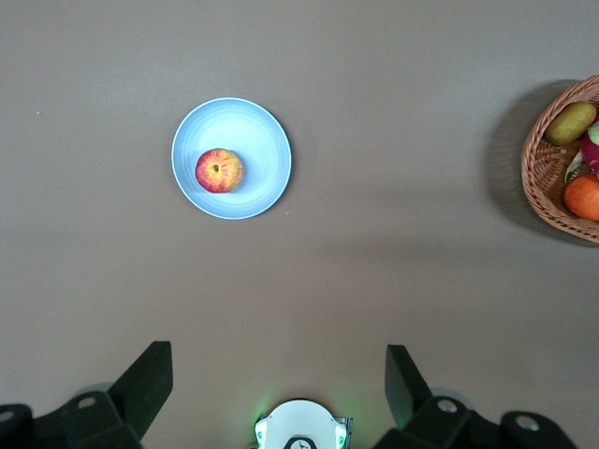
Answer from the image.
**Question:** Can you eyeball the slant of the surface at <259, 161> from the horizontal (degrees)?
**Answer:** 3

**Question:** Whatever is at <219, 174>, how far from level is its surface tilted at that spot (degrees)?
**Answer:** 7

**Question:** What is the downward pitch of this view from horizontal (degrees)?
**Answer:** 76

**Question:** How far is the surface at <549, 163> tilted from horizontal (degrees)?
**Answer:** 5

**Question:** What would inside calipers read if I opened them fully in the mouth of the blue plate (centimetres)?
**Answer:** 18.6

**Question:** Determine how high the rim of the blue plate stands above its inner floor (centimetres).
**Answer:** 2.1

